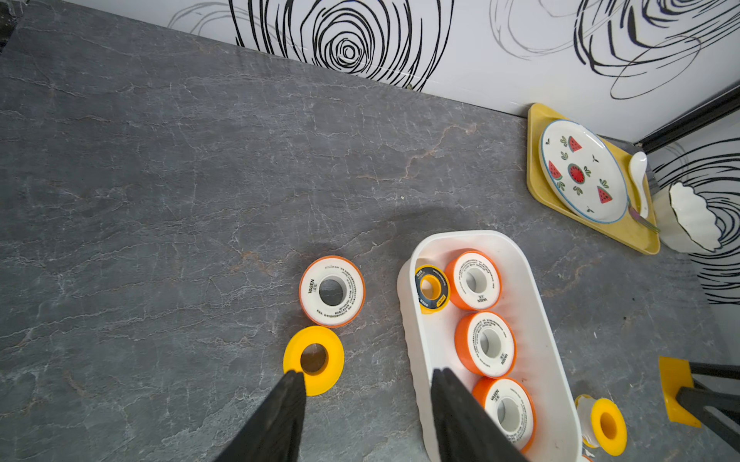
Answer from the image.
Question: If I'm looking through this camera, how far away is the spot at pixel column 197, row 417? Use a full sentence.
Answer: The spot at pixel column 197, row 417 sits 230mm from the camera.

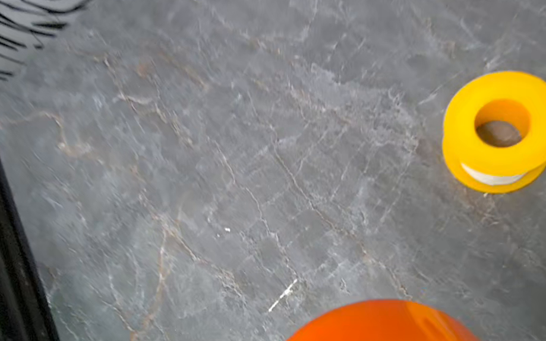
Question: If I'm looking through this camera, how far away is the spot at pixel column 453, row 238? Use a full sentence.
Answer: The spot at pixel column 453, row 238 sits 222mm from the camera.

